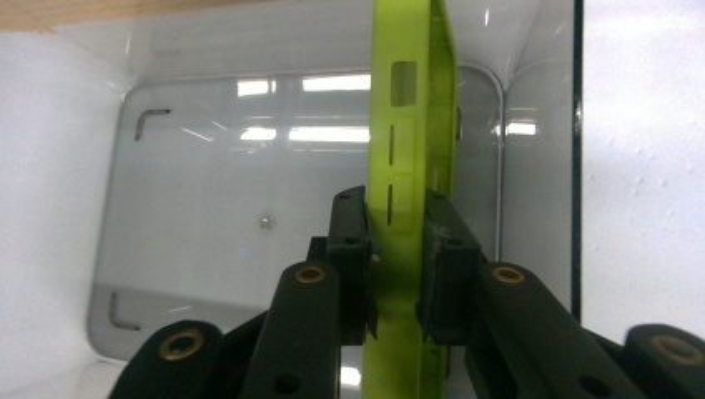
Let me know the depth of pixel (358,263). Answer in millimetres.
76

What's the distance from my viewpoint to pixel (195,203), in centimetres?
20.2

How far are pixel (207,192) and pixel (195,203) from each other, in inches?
0.4

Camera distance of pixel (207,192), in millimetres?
201

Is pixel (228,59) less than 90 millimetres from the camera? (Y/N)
N

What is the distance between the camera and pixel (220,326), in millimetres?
189

